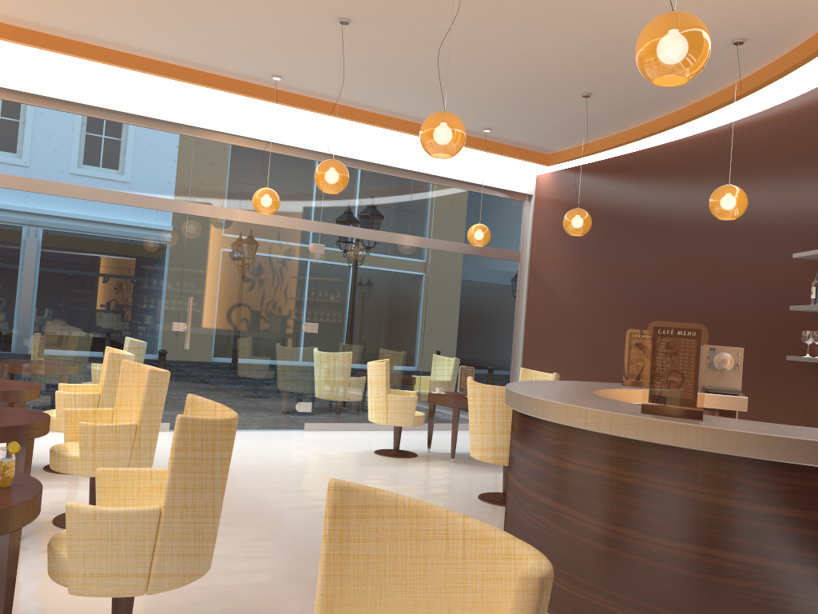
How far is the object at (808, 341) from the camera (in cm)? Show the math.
Edges: (807, 330), (807, 357)
True size ~ 22.7 cm
Size in the image = 357 - 330 = 27 px
Focal length ~ 710 px
Distance from the camera = focal length * true size / size in the image = 710 * 22.7 / 27 = 596.9 cm
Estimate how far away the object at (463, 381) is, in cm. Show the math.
Edges: (466, 365), (465, 394)
True size ~ 33.1 cm
Size in the image = sqrt((466 - 465)**2 + (394 - 365)**2) = 29 px
Distance from the camera = focal length * true size / size in the image = 710 * 33.1 / 29 = 810.4 cm
